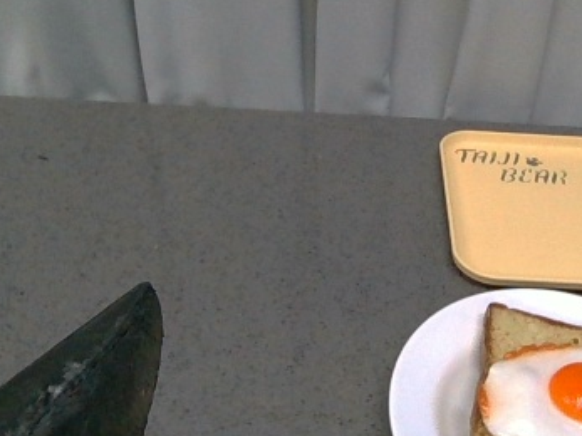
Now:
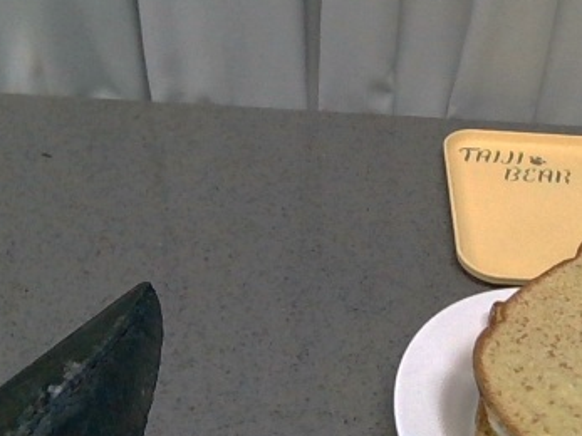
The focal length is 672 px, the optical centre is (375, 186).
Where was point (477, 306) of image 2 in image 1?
[472, 307]
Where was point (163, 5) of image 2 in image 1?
[159, 8]
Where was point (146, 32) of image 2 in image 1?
[142, 35]
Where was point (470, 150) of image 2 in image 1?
[466, 151]
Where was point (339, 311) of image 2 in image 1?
[335, 312]
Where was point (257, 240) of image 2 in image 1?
[253, 242]
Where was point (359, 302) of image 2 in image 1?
[355, 304]
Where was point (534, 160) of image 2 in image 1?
[530, 160]
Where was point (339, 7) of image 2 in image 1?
[335, 9]
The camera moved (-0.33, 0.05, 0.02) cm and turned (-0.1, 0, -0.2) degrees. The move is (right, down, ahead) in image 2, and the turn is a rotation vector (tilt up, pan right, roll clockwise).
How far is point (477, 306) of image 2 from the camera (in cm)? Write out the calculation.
Same point in image 1: (472, 307)
Lens distortion: small
Corrected for the turn = (472, 307) rotated by (0.1, 0, 0.2) degrees = (472, 306)
Disparity in x = 472 − 477 = -5 px, too small to triangulate
Estimated depth ≈ 45.5 cm
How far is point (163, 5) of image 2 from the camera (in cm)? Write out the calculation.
Same point in image 1: (159, 8)
Lens distortion: small
Corrected for the turn = (159, 8) rotated by (0.1, 0, 0.2) degrees = (160, 6)
Disparity in x = 160 − 163 = -3 px, too small to triangulate
Estimated depth ≈ 68.4 cm
